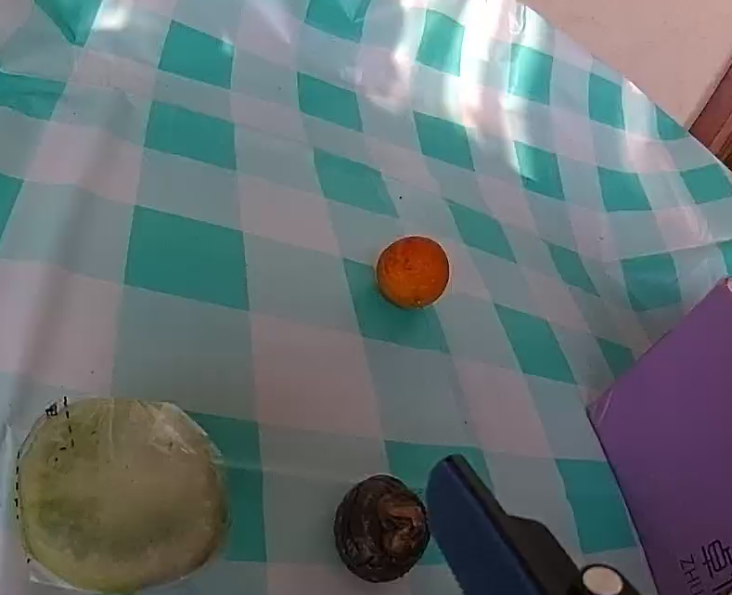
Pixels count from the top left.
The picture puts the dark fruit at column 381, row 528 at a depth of 18.1 cm.
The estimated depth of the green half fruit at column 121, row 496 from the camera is 12.9 cm.
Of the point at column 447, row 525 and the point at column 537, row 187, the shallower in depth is the point at column 447, row 525.
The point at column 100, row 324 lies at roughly 20.0 cm from the camera.
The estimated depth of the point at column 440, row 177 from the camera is 46.1 cm.
